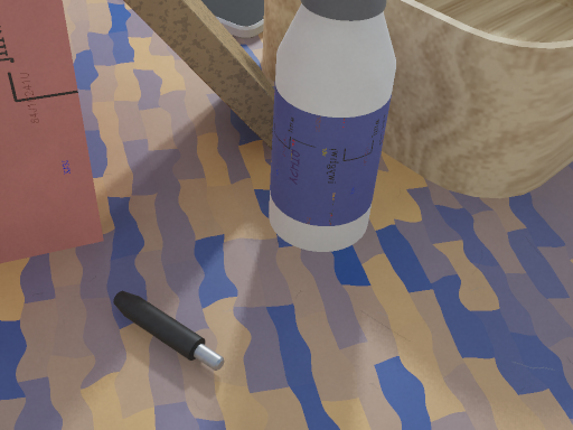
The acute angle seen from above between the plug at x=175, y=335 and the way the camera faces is 57°.
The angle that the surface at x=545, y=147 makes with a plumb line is 0°.
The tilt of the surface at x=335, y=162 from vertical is 0°.
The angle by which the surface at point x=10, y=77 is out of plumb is 0°.
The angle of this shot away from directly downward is 47°.
